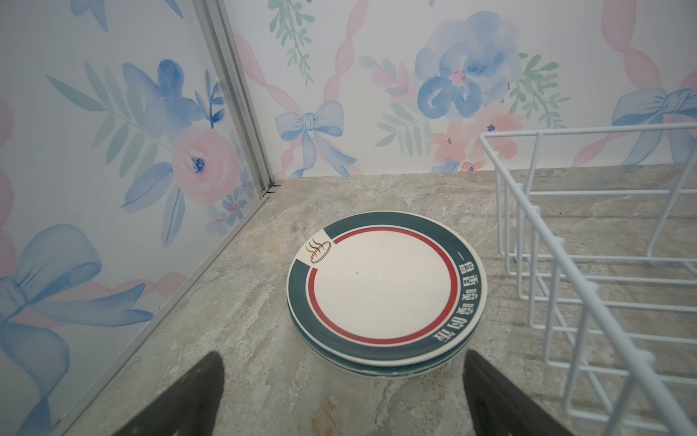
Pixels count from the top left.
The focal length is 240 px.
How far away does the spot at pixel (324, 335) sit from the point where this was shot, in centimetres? 18.6
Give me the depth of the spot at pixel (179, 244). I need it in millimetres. 363
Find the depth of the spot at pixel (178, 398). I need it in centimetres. 7.0
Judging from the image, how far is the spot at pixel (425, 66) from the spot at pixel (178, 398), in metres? 0.470
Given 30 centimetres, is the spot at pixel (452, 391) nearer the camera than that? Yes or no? yes
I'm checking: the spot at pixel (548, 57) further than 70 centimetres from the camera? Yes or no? no
